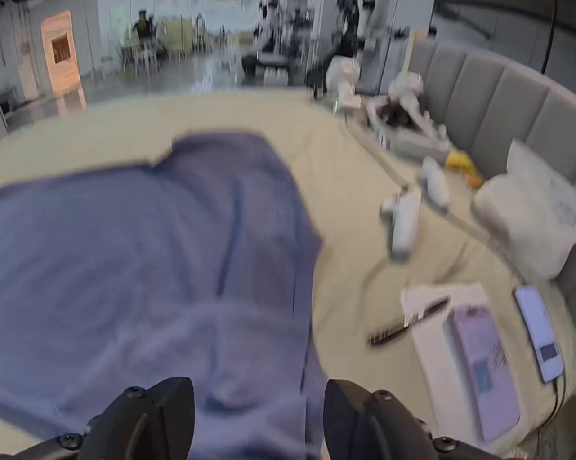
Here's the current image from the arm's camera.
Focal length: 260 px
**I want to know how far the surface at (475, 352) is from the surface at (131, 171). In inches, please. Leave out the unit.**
22.7

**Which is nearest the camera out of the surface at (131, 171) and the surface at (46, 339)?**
surface at (46, 339)

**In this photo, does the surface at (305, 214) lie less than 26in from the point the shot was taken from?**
yes

